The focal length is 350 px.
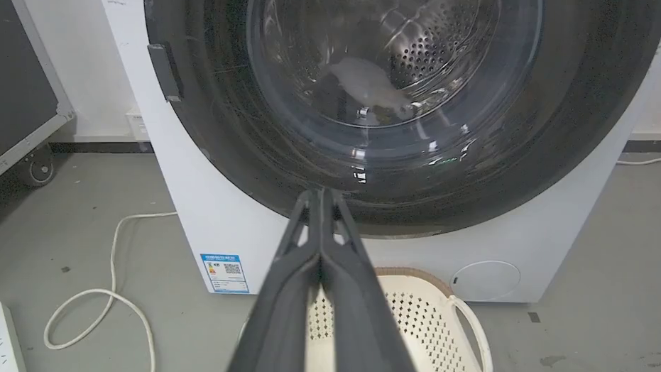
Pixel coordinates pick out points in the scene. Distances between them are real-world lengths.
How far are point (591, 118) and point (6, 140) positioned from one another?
1.227 m

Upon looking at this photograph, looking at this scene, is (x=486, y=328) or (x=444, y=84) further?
(x=486, y=328)

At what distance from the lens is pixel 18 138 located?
893mm

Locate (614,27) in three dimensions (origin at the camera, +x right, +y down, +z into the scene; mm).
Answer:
(256, -143, 300)

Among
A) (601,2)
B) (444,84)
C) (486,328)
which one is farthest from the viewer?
(486,328)

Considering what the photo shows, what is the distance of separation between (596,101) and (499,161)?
0.362ft

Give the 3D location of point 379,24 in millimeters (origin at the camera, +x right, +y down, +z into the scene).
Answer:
(56, -186, 394)

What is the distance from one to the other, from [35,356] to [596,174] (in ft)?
3.175

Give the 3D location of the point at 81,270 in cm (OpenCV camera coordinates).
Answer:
(-56.9, 19.3, 77.2)

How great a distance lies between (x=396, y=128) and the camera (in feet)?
1.525

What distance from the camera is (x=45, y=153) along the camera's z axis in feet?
3.412

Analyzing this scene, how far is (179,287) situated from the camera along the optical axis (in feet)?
2.364

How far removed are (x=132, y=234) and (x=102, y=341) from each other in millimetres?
289

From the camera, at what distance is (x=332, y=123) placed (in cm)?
46.5

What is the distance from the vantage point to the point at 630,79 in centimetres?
32.1

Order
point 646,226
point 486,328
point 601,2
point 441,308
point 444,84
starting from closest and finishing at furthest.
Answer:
1. point 601,2
2. point 444,84
3. point 441,308
4. point 486,328
5. point 646,226

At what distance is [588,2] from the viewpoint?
0.969 ft

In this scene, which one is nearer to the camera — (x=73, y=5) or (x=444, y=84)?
(x=444, y=84)

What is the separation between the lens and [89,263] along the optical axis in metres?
0.788

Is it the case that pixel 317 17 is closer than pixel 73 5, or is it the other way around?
pixel 317 17

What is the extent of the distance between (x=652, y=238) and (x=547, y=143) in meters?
0.652

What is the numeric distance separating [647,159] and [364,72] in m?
1.049

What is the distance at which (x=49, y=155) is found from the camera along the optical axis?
105.6 centimetres
